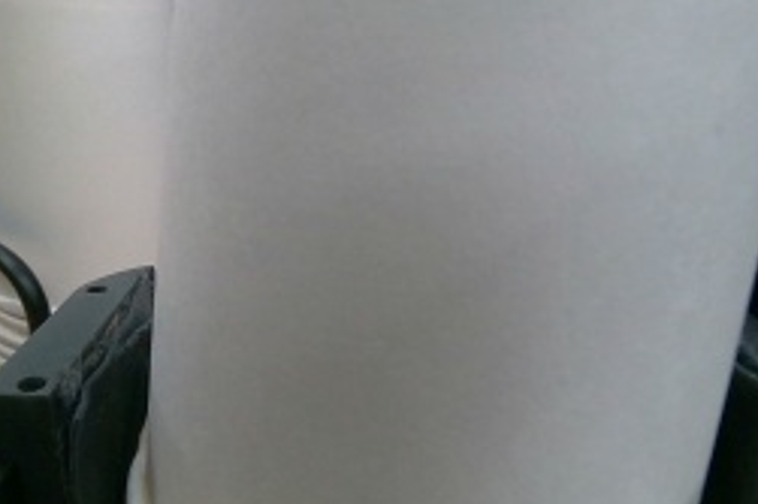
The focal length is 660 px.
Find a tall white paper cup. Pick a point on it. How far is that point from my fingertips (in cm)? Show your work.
Where the fingertips would meet: at (375, 313), depth ≈ 11.2 cm
Tall white paper cup: at (478, 131), depth ≈ 5.0 cm
Forward = object depth - fingertip depth = 5.0 - 11.2 = -6.2 cm
Right of the fingertips ≈ 0.2 cm
Down from the fingertips ≈ -1.5 cm
Total distance = √(forward² + right² + down²) = √((-6.2)² + 0.2² + (-1.5)²) = 6.4 cm
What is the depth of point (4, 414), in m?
0.069
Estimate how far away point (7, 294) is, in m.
0.195
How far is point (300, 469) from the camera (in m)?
0.061
